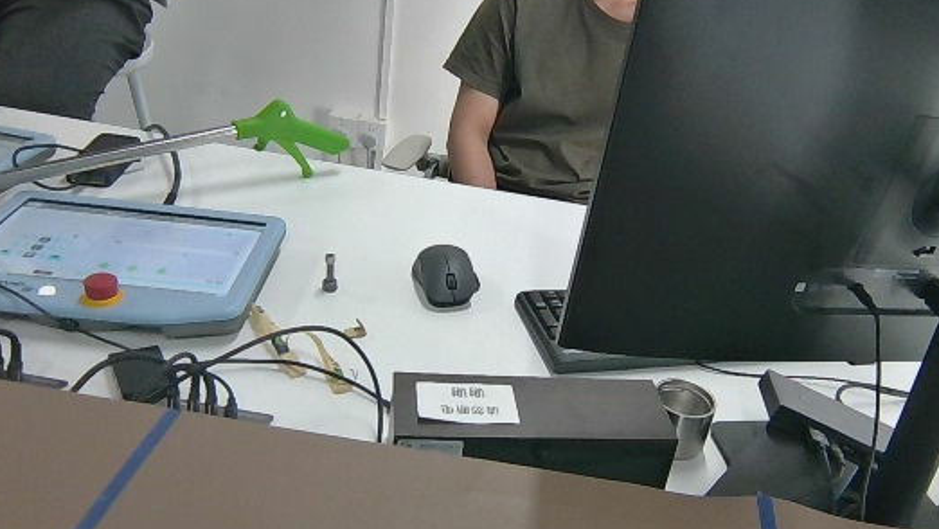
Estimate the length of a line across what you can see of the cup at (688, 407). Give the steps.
Real span ≈ 6.5 cm
Edges: (681, 381), (700, 450)
Apparent span = √((700 - 681)² + (450 - 381)²) = 72 px
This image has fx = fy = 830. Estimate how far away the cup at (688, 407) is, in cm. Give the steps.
Distance = focal length · real span / apparent span = 830 · 6.5 / 72 = 74.9 cm
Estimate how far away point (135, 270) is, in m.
0.829
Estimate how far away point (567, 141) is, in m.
1.498
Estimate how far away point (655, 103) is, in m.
0.533
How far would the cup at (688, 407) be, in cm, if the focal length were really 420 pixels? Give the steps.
Distance = focal length · real span / apparent span = 420 · 6.5 / 72 = 37.9 cm
